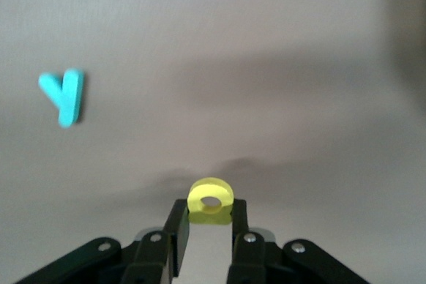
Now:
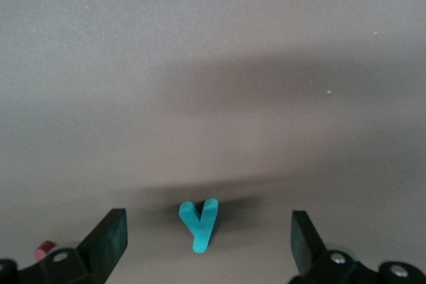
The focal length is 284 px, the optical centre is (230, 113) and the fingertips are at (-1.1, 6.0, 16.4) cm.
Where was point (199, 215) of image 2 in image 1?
[60, 84]
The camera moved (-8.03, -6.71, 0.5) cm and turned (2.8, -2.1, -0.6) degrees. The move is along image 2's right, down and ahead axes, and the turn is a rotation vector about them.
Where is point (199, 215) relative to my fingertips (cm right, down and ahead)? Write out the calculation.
Match in image 1: (60, 84)
Lens distortion: small
With the camera's turn undone = (60, 84) rotated by (-2.8, 2.1, 0.6) degrees = (75, 97)
Shift in x = 75 - 199 = -124 px
Pixels from centre = 75 - 230 = -155 px
Depth = (focal length × move right - pixels from centre × move ahead) / shift = (284 × (-8.03) - (-155) × 0.5) / (-124) = (-2280.52 - (-77.5)) / (-124) = -2203.02 / (-124) = 17.8 cm
Right of the camera = (x - centre x) × depth / focal length = (199 - 230) × 17.8 / 284 = -1.9 cm
Down from the camera = (y - centre y) × depth / focal length = (215 - 113) × 17.8 / 284 = 6.4 cm
Offset = (right, down, depth) - fingertips = (-1.9, 6.4, 17.8) - (-1.1, 6.0, 16.4) = (-0.8, 0.4, 1.4) cm
Between the fingers? maybe
